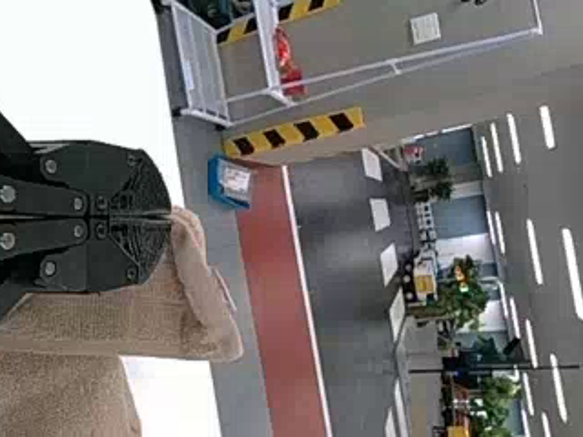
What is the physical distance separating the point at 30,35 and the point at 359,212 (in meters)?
5.422

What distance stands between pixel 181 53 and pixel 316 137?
77.0 cm

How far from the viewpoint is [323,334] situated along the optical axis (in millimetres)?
3297

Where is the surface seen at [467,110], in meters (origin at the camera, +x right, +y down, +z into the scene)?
(0.941, -0.581, 2.075)

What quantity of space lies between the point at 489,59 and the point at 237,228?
4.960 ft

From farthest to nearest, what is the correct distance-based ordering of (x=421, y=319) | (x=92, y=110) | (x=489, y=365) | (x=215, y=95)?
(x=421, y=319)
(x=489, y=365)
(x=215, y=95)
(x=92, y=110)

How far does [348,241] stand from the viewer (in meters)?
4.718

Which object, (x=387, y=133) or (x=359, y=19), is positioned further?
(x=387, y=133)

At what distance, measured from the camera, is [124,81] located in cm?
43.4

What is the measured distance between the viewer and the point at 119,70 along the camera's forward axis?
1.409 feet

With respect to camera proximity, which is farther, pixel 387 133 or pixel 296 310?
pixel 296 310

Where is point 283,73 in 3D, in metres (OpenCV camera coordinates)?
(-0.038, -0.687, 1.867)

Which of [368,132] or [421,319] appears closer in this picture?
[368,132]

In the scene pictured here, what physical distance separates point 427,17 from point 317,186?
2170 millimetres

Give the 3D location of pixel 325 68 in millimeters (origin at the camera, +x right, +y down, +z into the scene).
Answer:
(174, -774, 2019)

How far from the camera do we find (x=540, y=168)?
20.282 ft

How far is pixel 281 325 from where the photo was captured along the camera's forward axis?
2573 mm

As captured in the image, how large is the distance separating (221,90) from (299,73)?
0.483 m

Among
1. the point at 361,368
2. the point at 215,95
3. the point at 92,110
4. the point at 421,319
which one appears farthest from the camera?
the point at 421,319

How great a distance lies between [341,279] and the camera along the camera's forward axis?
409.4cm

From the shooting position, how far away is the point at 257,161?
2587mm

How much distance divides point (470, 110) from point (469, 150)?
1014.1 cm

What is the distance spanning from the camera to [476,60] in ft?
5.741
